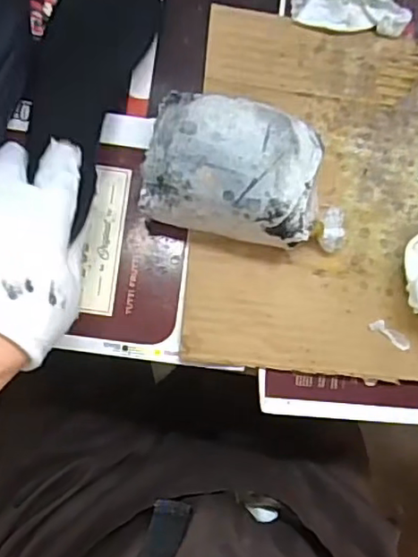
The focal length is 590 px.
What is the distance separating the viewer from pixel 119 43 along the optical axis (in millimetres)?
447

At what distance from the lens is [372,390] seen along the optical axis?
42.7 cm

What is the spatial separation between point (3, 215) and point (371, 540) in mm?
386

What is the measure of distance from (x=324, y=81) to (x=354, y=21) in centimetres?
4.6

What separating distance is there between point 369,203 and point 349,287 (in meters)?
0.064

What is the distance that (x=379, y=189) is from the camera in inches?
17.57

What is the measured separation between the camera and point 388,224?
441 millimetres

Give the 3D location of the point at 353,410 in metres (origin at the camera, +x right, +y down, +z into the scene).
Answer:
(0.108, 0.098, 0.428)

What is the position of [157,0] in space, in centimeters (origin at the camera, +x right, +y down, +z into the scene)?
(-3.5, -19.4, 45.2)

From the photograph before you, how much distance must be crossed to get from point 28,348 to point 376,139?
0.974ft

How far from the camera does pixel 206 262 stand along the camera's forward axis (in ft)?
1.389

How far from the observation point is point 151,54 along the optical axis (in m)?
0.451

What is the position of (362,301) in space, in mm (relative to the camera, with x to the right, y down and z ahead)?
(112, 17, 427)

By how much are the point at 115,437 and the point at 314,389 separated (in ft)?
0.667

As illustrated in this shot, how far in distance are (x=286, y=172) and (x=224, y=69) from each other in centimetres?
11.8

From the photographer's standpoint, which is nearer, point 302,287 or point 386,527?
point 302,287

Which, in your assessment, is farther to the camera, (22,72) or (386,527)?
(386,527)

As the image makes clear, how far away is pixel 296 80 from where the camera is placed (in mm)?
452

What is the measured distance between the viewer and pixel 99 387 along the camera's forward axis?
0.566 metres

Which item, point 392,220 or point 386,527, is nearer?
point 392,220

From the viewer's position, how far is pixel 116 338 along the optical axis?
41.6 centimetres
